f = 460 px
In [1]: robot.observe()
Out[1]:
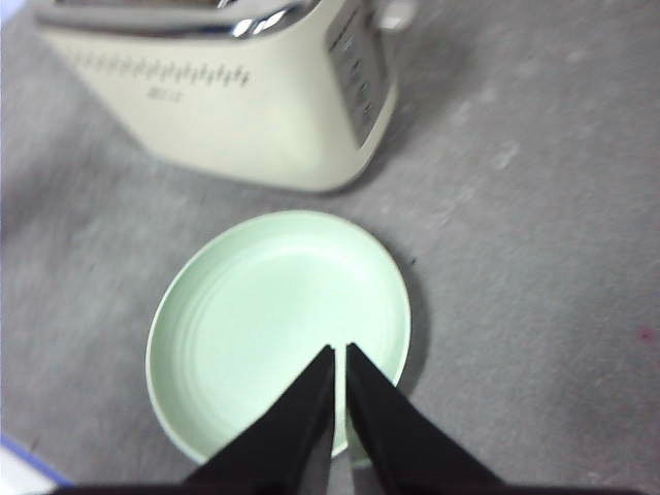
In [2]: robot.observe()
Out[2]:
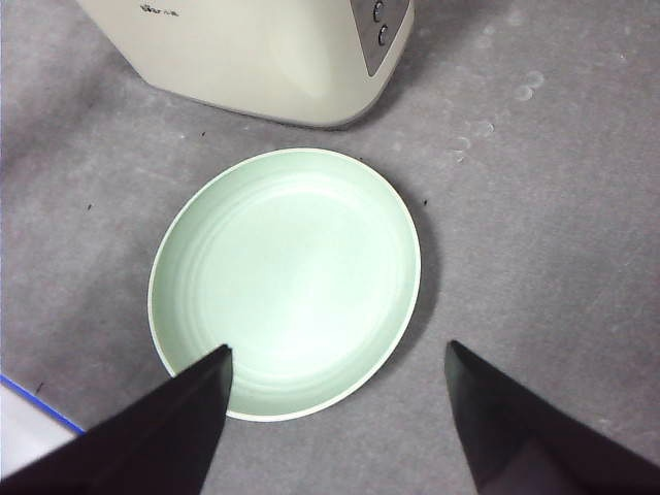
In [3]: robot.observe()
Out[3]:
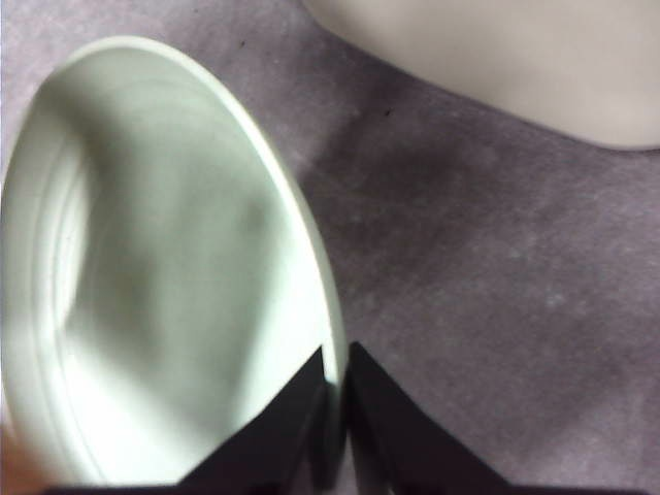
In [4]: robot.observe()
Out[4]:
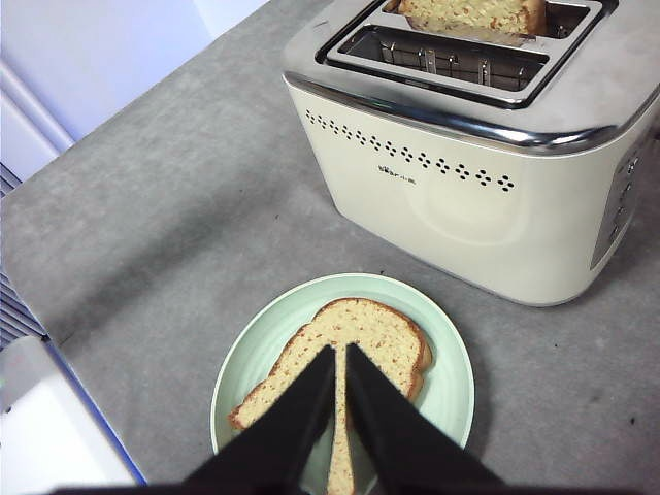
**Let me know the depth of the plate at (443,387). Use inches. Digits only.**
13.5

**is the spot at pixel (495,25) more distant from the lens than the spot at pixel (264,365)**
no

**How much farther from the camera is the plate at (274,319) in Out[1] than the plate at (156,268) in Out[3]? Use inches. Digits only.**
7.8

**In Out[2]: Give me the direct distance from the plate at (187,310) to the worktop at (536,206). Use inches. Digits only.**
10.3

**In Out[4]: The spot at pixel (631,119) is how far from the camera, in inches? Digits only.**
9.1

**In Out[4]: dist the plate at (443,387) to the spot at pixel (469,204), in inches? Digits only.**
5.5

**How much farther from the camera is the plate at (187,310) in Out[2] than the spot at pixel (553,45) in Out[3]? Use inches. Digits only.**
6.7

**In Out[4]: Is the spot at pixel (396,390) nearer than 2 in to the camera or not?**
no

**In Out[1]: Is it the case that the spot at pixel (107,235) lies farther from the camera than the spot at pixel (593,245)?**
yes

